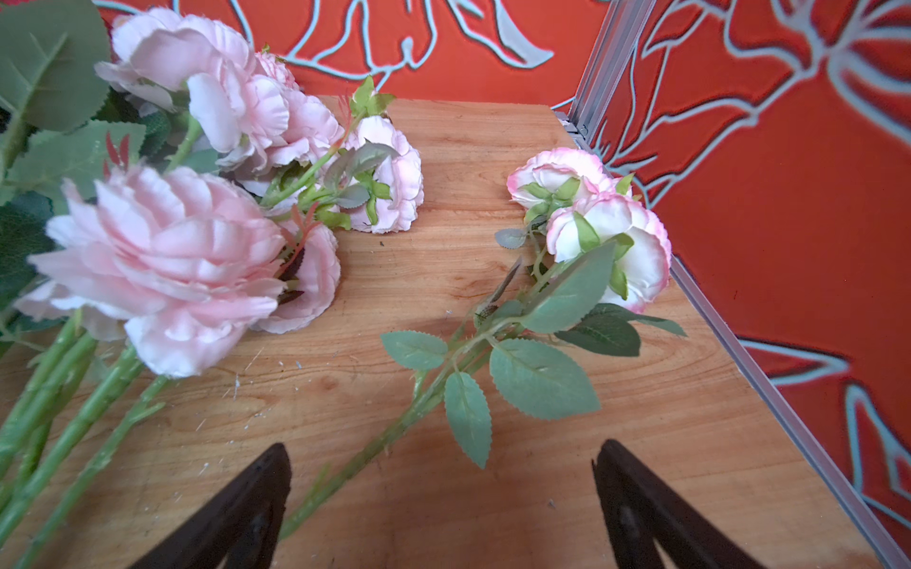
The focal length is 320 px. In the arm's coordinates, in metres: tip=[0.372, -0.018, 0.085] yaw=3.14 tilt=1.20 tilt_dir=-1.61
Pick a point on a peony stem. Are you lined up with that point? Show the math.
Peony stem: pixel (194, 129)
Where the gripper would land if lowered straight down: (428, 501)
Gap right in the picture ≈ -0.126 m
Gap up in the picture ≈ 0.136 m
Picture right, in the arm's axes = (cos(yaw), sin(yaw)) = (cos(3.14), sin(3.14)) = (-1.000, 0.002)
Picture up, in the arm's axes = (-sin(yaw), cos(yaw)) = (-0.002, -1.000)
Move = gap right · picture right + gap up · picture up = -0.126 · (-1.000, 0.002) + 0.136 · (-0.002, -1.000) = (0.126, -0.136) m
Goal = tip + move = (0.372, -0.018) + (0.126, -0.136) = (0.498, -0.154) m
Length of the move = √(0.126² + (-0.136)²) = 0.185 m
Lined up (within 0.02 m)? 0.185 ≥ 0.02, so no
